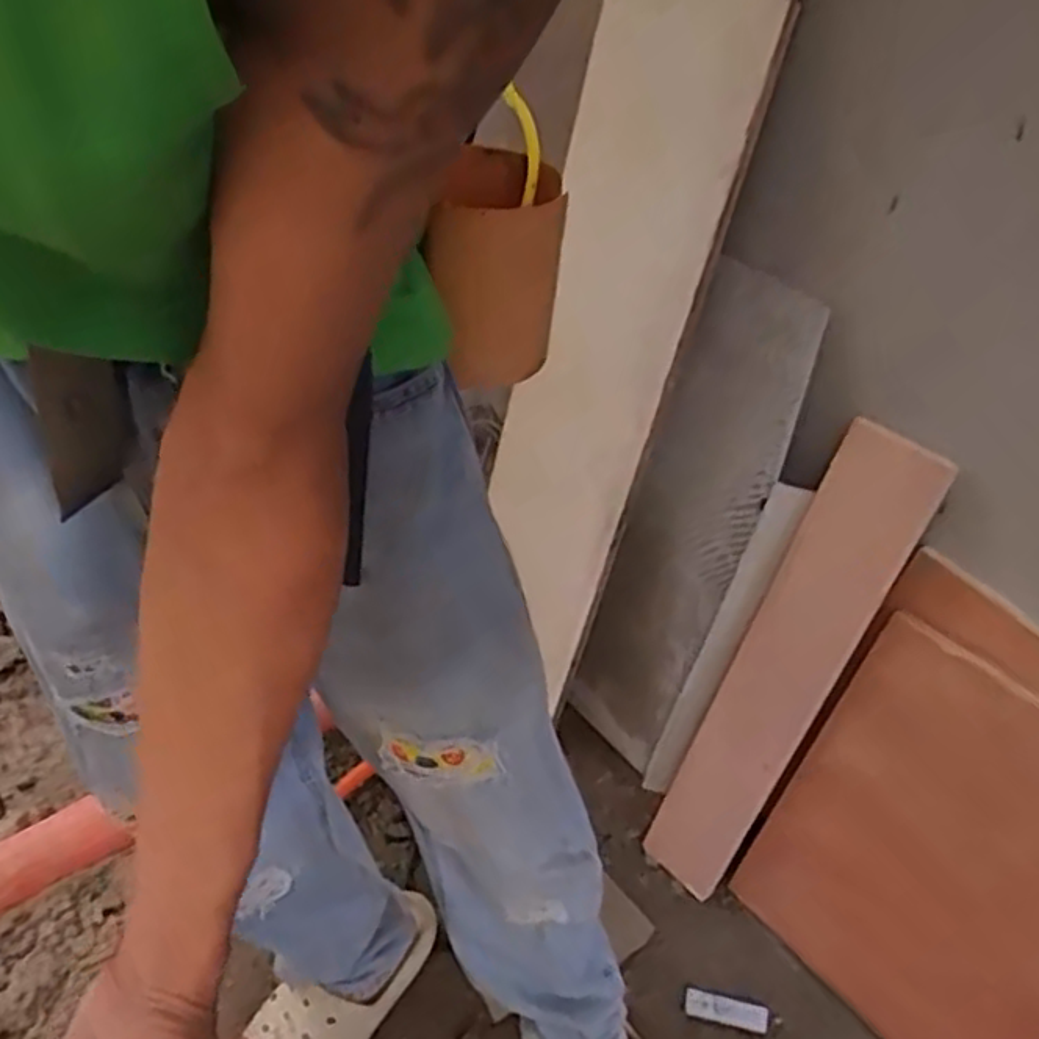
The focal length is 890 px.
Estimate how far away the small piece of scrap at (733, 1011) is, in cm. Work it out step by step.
Edges: (683, 999), (772, 1022)
Real size ≈ 9.4 cm
Apparent size = √((772 − 683)² + (1022 − 999)²) = 92 px
Depth = focal length × real size / apparent size = 890 × 9.4 / 92 = 90.9 cm
